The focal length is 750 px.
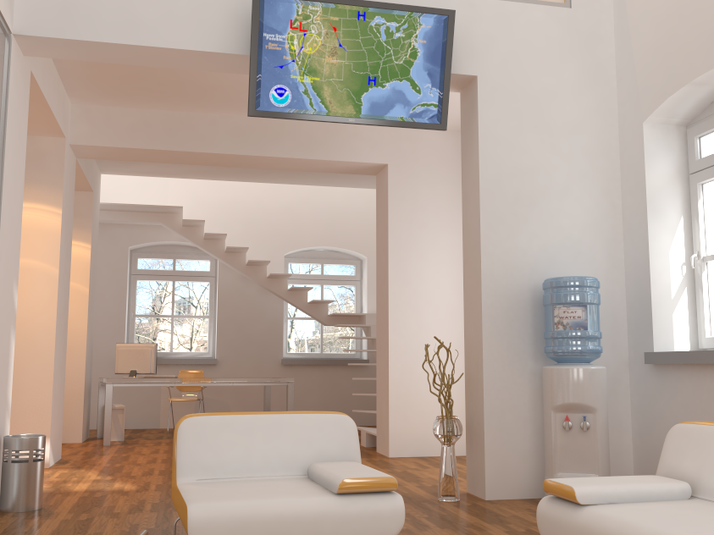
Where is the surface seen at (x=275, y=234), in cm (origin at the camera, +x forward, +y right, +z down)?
(1148, -125, -50)

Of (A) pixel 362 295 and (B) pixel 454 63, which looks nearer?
(B) pixel 454 63

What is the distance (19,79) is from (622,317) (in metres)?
4.52

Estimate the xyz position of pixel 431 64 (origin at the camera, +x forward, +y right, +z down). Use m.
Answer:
(5.21, 0.52, -1.40)

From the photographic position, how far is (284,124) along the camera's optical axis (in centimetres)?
764

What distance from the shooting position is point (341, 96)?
5.10 metres

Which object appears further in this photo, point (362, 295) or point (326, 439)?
point (362, 295)

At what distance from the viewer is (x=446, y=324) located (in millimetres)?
7755

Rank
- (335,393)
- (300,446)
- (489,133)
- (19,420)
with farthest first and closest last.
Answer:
(335,393), (19,420), (489,133), (300,446)

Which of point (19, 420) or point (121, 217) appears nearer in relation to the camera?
point (19, 420)

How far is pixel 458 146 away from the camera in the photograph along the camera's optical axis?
804 cm

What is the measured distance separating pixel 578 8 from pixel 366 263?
655cm

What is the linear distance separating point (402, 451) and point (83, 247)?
14.9 feet

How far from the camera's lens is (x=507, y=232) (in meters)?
5.36

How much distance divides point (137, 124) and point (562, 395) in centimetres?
479

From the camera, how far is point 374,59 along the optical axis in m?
5.12

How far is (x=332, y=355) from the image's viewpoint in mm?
11773

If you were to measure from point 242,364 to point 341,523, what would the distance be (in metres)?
8.20

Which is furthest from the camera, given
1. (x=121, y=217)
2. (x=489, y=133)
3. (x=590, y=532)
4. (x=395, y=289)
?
(x=121, y=217)

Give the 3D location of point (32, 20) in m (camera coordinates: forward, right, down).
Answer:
(4.81, -2.08, -1.59)

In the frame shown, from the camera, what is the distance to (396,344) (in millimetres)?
7605

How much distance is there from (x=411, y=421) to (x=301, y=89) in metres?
3.82

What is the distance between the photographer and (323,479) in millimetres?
3339
